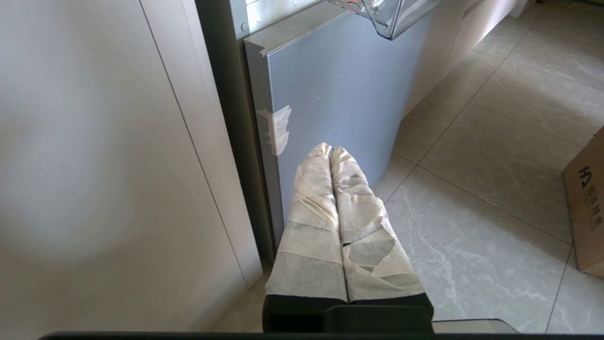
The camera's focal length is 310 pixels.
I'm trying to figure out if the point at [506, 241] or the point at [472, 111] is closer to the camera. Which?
Out of the point at [506, 241] and the point at [472, 111], closest to the camera is the point at [506, 241].
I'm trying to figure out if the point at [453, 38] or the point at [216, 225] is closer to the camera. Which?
Out of the point at [453, 38] and the point at [216, 225], closest to the camera is the point at [216, 225].
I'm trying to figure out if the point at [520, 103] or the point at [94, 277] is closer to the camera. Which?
Out of the point at [520, 103] and the point at [94, 277], closest to the camera is the point at [94, 277].
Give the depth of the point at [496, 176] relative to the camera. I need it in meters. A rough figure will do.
The point at [496, 176] has a depth from the camera of 1.3 meters.
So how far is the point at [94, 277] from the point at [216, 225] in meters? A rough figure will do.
distance from the point at [94, 277] to the point at [216, 225] is roughly 0.2 meters
